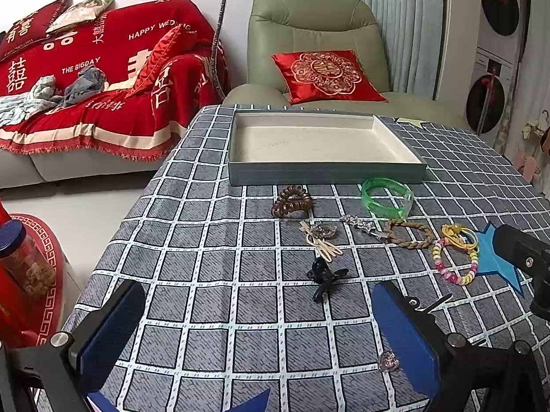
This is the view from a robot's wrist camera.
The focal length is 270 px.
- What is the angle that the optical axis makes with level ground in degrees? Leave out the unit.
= 38
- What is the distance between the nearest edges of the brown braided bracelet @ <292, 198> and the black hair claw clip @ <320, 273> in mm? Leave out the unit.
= 70
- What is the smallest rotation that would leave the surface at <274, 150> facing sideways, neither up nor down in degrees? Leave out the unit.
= 89
